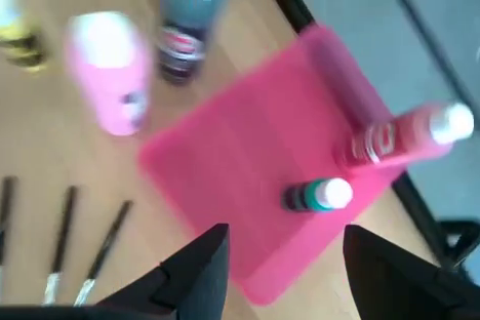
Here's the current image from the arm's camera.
[request] Find: distance between gripper tips and the tray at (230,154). In cm, please. Digits only.
[reply] 28.0
